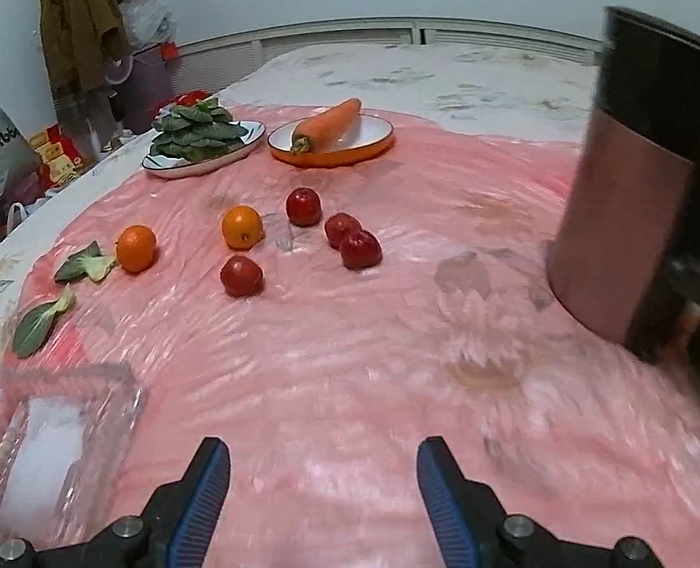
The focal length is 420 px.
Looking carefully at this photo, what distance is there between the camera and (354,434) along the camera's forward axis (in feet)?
0.688

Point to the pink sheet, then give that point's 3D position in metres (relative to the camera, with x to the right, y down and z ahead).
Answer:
(335, 357), at (-0.009, 0.046, 0.257)

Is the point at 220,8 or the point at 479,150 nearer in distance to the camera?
the point at 479,150

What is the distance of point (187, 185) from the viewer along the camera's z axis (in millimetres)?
480

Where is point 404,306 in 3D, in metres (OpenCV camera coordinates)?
(0.038, 0.016, 0.292)

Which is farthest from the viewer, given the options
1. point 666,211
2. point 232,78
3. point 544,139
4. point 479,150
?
point 232,78

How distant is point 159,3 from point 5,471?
92.49 inches

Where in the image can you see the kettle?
(673, 188)

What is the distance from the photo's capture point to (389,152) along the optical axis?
0.522m

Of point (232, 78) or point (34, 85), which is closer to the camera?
point (34, 85)

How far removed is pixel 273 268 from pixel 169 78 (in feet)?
7.477

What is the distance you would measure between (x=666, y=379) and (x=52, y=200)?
873 millimetres

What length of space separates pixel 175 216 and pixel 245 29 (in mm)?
1910

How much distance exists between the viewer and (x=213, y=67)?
6.527 feet

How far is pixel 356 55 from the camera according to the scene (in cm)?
112.2

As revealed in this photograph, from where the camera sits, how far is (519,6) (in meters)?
1.465

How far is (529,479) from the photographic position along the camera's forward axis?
0.181 m

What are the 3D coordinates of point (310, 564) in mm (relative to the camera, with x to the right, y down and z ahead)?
(-16, 122, 151)

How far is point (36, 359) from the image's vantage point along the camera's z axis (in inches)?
11.15
